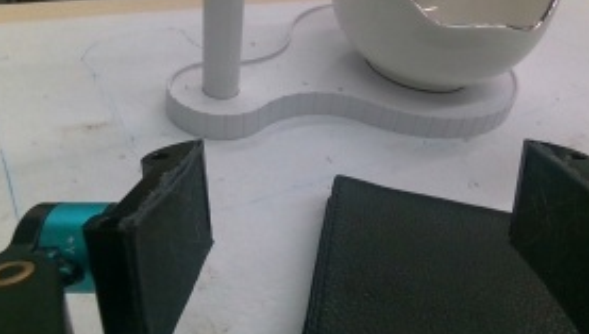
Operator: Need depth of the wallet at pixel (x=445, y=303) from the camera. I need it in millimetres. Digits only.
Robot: 169
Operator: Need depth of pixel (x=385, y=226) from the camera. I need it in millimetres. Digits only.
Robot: 195
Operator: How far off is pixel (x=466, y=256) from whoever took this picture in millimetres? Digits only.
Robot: 188
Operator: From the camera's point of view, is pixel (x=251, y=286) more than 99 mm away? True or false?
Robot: true
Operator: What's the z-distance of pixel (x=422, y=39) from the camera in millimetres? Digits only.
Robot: 245
